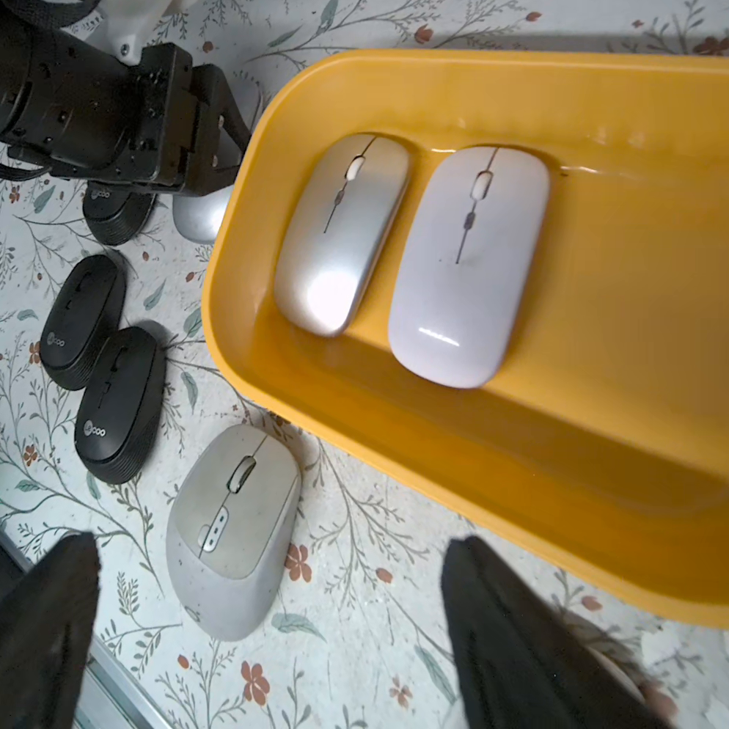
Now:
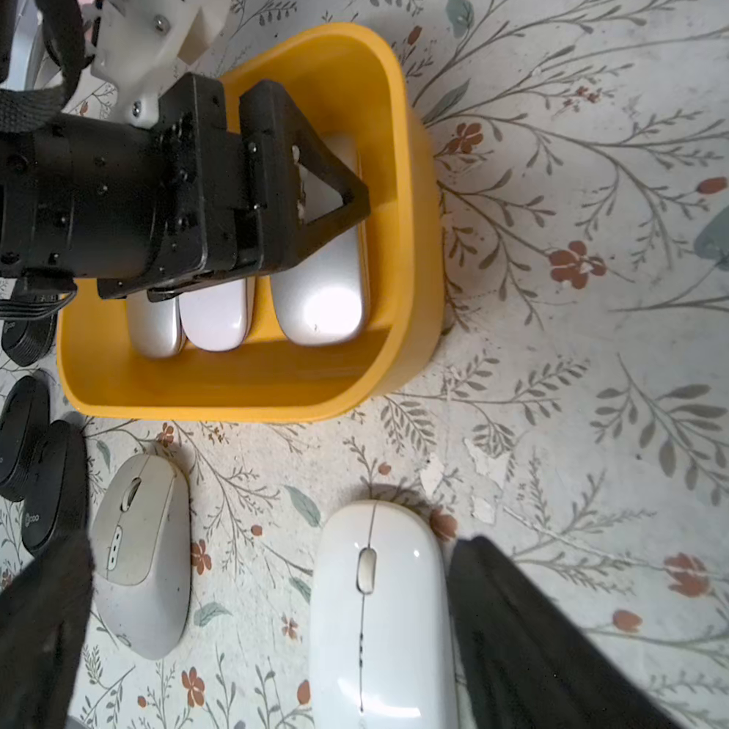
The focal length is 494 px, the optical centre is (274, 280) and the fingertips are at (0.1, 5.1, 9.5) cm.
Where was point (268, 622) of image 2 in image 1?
[372, 673]
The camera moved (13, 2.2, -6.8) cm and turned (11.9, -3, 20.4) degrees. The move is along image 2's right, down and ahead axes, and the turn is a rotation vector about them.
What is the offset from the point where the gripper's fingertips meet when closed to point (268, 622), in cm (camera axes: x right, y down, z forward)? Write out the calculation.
In image 1: (372, 673)
Lens distortion: small
Without the rotation = (372, 673) rotated by (-11.9, 3, -20.4) degrees = (607, 802)
Parallax in x = 607 - 268 = 339 px
Pixels from centre = 607 - 274 = 333 px
Depth = (focal length * move right - pixels from centre * move ahead) / parallax = (494 * 13 - 333 * (-6.8)) / 339 = (6422 - (-2264.4)) / 339 = 8686.4 / 339 = 25.6 cm
Right of the camera ≈ -0.3 cm
Down from the camera ≈ 16.6 cm
From the fingertips = (right, down, depth) - fingertips = (-0.3, 16.6, 25.6) - (0.1, 5.1, 9.5) = (-0.4, 11.5, 16.1) cm
Between the fingers? no
